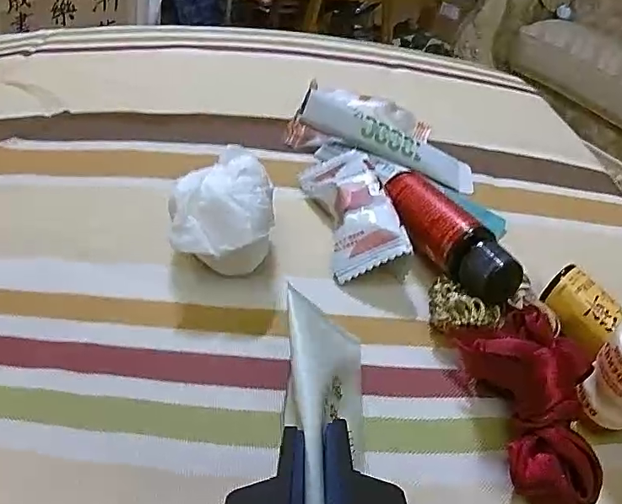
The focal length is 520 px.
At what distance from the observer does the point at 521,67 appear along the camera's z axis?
1.469 metres

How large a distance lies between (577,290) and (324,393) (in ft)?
0.364

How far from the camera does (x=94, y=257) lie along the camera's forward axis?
18.5 centimetres

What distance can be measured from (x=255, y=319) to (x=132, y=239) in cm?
6.3

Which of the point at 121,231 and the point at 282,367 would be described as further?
the point at 121,231

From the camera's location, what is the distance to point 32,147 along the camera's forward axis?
0.787 ft

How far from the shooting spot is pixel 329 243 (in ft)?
0.678

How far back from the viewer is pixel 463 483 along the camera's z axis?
0.134 metres

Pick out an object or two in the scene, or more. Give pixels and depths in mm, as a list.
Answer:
- pale green tube [320, 356]: 130 mm
- red bottle [446, 224]: 188 mm
- crumpled white tissue [221, 213]: 168 mm
- red ribbon [543, 414]: 131 mm

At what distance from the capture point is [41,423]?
0.130m

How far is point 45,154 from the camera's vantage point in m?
0.236

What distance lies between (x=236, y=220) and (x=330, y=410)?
0.241 ft

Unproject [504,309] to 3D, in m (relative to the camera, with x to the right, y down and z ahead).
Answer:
(0.069, 0.020, 0.176)

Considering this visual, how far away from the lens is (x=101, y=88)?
298 mm

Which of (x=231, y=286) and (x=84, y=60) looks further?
(x=84, y=60)

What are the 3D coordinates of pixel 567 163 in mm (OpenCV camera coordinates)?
(164, -61, 301)

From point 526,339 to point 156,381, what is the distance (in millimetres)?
114

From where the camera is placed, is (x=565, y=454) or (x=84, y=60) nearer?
(x=565, y=454)
